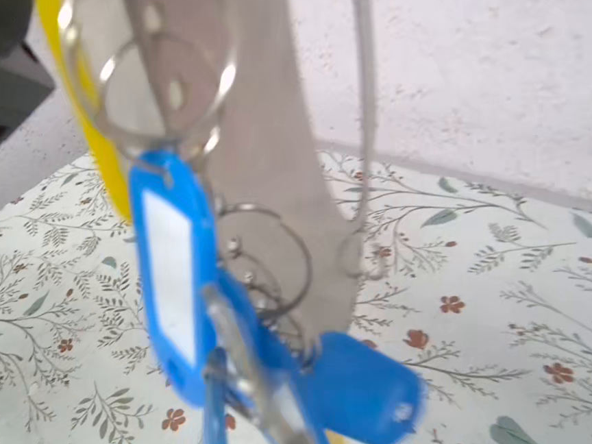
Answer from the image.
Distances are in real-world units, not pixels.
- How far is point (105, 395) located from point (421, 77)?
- 40.0 centimeters
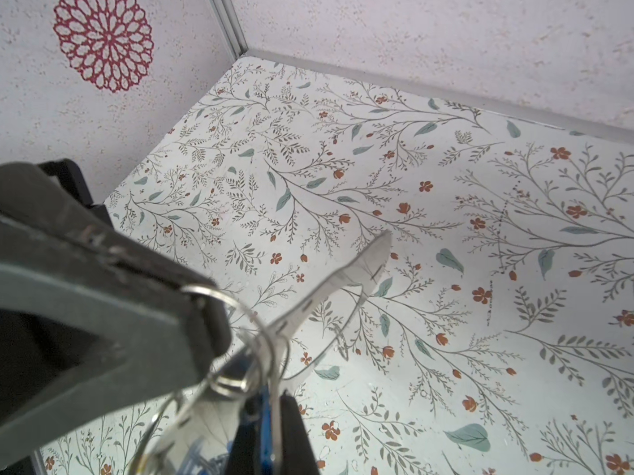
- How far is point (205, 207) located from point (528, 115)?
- 47.0 centimeters
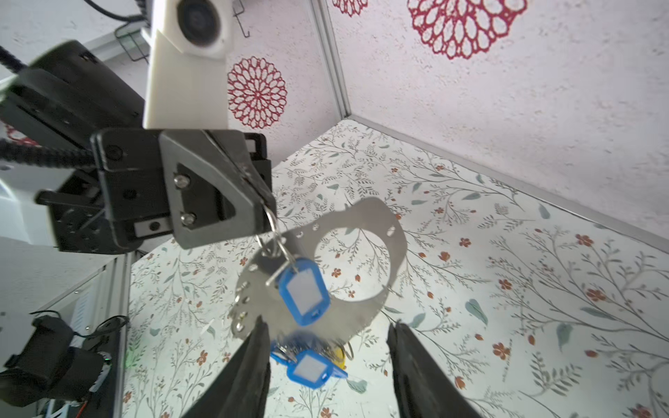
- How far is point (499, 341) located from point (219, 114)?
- 36.7 centimeters
